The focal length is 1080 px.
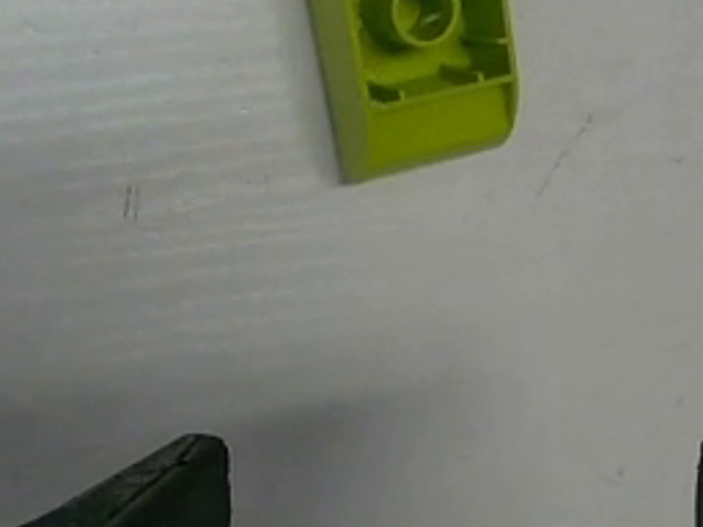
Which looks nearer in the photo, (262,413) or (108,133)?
(108,133)

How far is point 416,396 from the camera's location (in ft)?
0.78

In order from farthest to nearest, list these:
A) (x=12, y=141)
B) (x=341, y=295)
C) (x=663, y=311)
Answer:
(x=663, y=311), (x=341, y=295), (x=12, y=141)

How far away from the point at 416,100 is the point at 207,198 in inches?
1.78

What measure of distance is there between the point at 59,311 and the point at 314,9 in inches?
2.89

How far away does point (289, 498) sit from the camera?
0.23 metres

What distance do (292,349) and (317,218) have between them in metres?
0.03

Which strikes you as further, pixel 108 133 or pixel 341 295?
pixel 341 295

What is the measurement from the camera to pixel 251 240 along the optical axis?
0.22m

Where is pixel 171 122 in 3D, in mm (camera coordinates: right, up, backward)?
(-32, 26, -208)

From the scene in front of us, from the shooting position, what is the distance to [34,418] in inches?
8.34

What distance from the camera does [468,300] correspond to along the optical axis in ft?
0.78

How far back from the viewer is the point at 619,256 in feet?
0.81

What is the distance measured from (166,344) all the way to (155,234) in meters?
0.02

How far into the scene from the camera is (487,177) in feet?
0.76

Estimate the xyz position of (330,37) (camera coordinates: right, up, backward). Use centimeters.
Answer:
(-0.3, 4.1, -20.1)

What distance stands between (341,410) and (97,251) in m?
0.06

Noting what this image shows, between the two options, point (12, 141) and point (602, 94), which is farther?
point (602, 94)

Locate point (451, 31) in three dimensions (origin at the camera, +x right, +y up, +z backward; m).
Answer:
(0.019, 0.043, -0.206)

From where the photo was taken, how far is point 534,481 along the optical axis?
10.04 inches

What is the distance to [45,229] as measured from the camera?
0.20 m

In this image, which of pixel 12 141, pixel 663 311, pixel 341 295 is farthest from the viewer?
pixel 663 311

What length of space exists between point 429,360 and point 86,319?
0.07m
